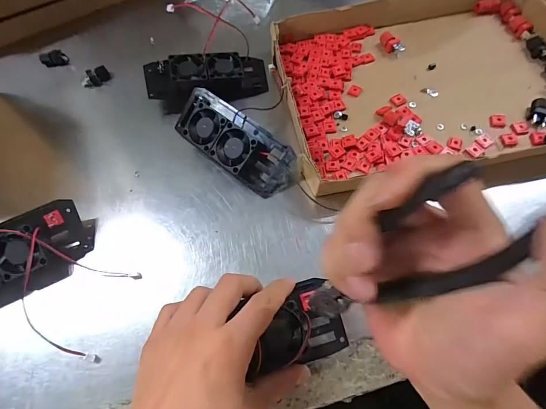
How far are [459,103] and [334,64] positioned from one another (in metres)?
0.14

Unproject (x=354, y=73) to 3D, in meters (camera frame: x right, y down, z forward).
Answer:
(0.095, -0.153, 0.395)

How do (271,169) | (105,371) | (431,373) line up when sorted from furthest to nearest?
(271,169) → (105,371) → (431,373)

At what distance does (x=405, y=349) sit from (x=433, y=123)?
26.3 centimetres

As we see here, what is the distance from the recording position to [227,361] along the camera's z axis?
19.2 cm

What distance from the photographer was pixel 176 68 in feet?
1.20

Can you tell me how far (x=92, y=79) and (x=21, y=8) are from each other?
196mm

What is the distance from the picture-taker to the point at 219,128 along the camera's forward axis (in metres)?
0.33

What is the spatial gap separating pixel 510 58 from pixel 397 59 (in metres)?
0.13

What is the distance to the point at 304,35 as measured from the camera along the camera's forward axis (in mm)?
416

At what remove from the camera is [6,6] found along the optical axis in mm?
438

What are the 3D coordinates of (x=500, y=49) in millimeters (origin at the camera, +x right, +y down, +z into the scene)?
(269, -185, 410)

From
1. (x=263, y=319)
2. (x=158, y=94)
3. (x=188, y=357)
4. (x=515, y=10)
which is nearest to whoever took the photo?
(x=188, y=357)

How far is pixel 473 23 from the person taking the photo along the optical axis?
0.43 m

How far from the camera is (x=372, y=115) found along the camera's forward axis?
1.211 ft

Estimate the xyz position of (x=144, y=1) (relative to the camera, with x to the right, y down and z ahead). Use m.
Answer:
(-0.198, -0.313, 0.501)

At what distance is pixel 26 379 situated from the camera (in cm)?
26.3

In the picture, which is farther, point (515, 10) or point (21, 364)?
point (515, 10)

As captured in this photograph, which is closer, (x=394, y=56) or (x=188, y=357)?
(x=188, y=357)

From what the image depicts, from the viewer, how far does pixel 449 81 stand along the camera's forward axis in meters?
0.39

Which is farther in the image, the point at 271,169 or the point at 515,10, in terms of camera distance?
the point at 515,10

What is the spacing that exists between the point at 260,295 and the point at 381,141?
8.29 inches

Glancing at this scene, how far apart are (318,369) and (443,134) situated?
262mm
